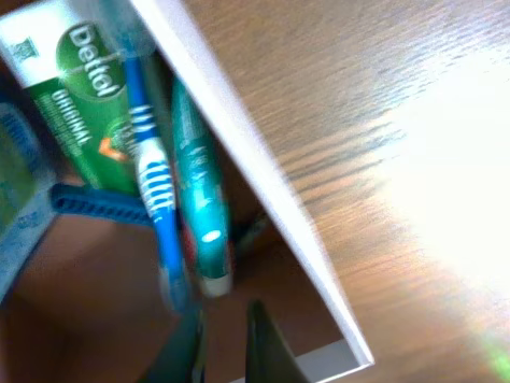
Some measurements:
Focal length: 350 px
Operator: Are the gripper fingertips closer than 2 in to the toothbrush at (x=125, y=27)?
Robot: no
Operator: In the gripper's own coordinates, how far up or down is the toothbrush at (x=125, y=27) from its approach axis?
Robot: up by 2.9 in
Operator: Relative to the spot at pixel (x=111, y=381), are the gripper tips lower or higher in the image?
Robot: higher
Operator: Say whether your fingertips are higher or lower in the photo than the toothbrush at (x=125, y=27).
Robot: lower
